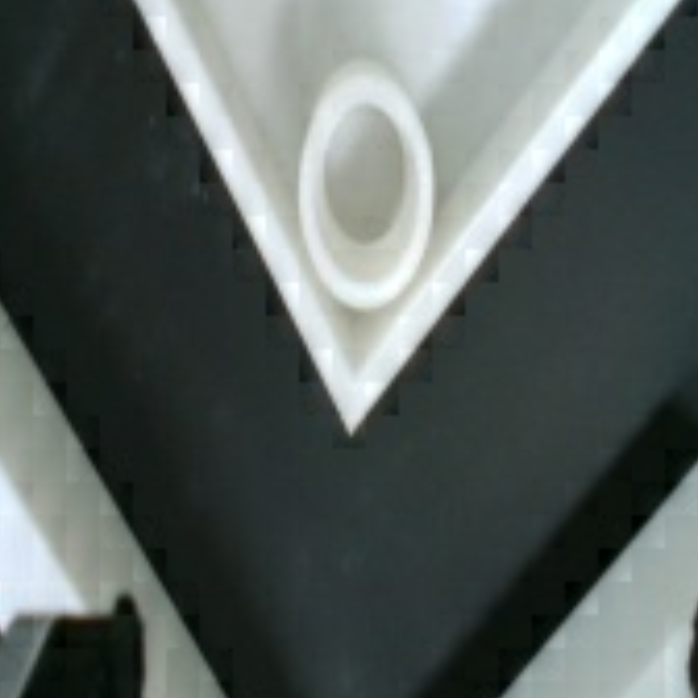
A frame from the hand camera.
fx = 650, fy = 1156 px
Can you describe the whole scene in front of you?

A white part with raised edges comes to a point over a dark surface, and a hollow white ring or tube sits inside its corner. Pale areas border the dark surface at the lower left and lower right. A bit of something black is visible in the bottom left corner.

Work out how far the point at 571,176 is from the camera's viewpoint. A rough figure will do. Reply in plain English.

About 185 mm from the camera.

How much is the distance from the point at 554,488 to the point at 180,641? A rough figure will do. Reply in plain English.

Close to 116 mm.

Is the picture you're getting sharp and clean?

No, it's rather soft, with blocky compression marks along the edges.

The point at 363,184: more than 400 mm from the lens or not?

nope

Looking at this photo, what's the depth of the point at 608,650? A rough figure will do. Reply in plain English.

It's 192 mm away.

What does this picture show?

It shows a white ring-shaped piece sitting in the corner of a white, raised-edged part, against a dark surface.

